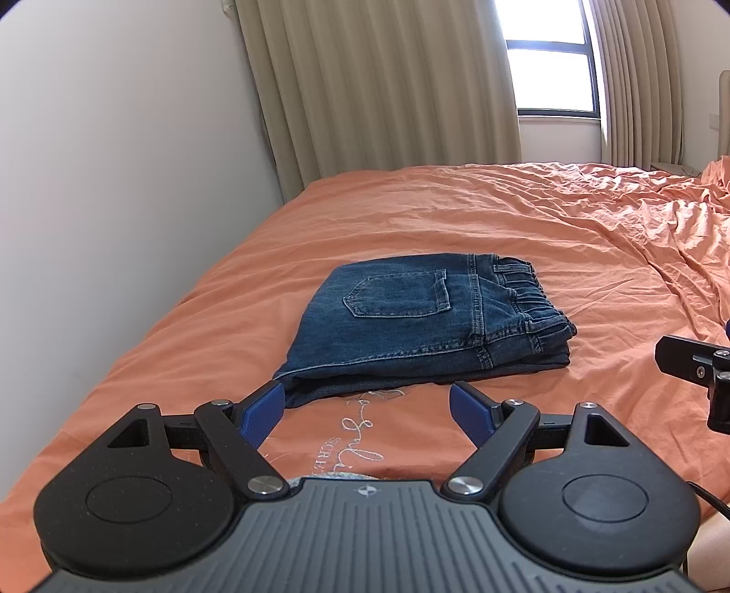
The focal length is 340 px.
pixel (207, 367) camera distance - 408 millimetres
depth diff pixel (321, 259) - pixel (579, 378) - 359 millimetres
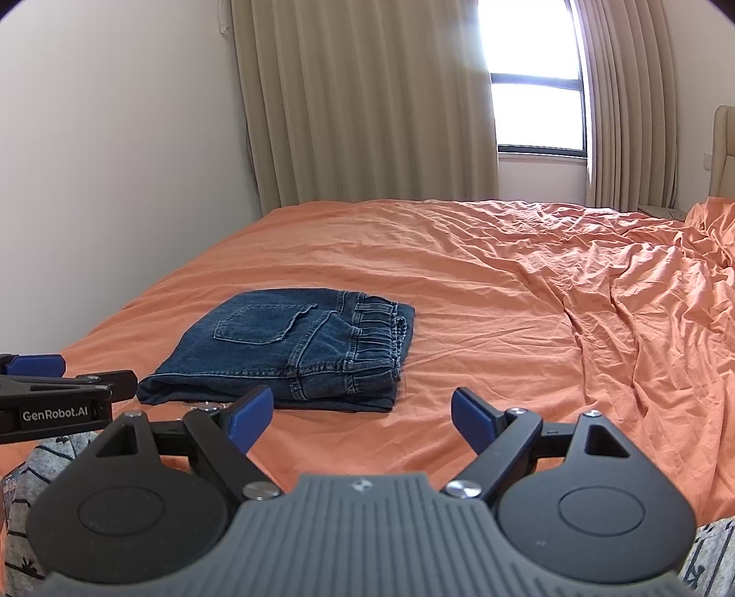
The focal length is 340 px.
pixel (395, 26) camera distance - 1303 millimetres
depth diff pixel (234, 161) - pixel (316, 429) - 1379 millimetres
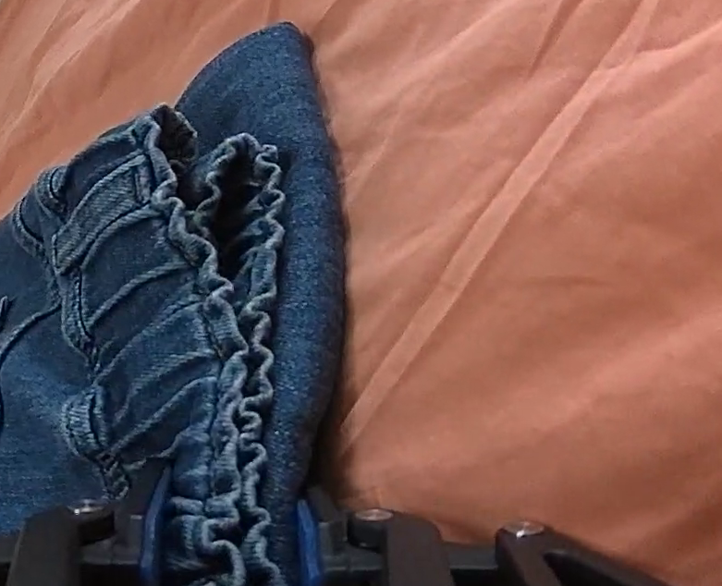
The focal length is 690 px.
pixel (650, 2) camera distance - 113 millimetres
